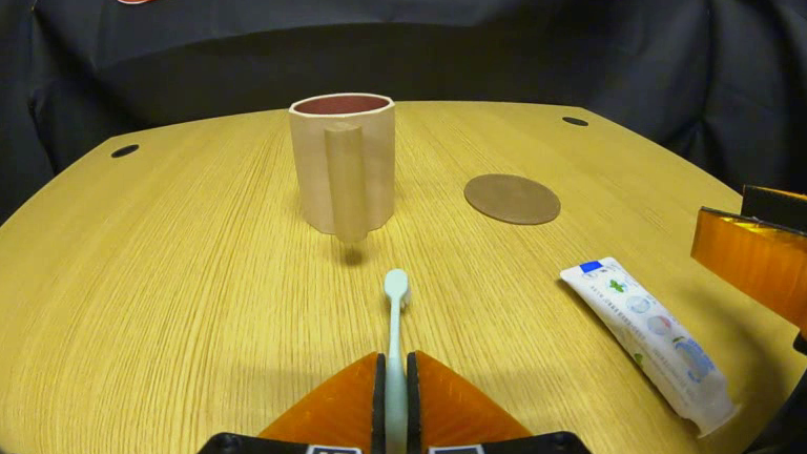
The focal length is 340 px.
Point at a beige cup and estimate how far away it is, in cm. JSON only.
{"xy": [340, 122], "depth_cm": 19.0}
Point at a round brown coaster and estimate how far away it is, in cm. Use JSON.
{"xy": [503, 195], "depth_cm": 29.7}
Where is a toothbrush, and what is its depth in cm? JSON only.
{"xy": [396, 280], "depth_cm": 18.9}
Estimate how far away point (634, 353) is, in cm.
14.9
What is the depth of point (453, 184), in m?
0.316
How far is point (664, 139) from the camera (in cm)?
59.8
